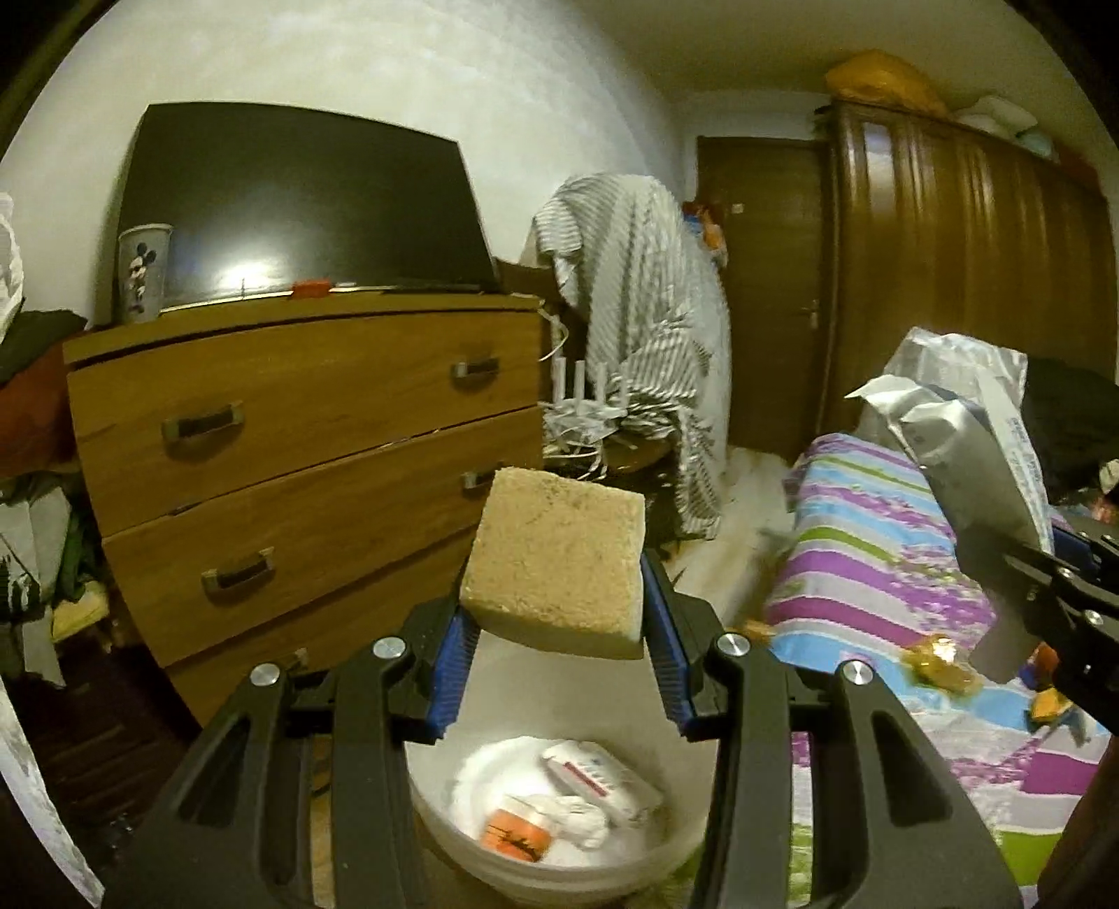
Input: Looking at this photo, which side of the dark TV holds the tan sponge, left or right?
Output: right
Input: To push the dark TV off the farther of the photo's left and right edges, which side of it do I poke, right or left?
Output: left
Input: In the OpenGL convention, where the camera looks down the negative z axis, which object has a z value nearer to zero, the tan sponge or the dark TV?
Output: the tan sponge
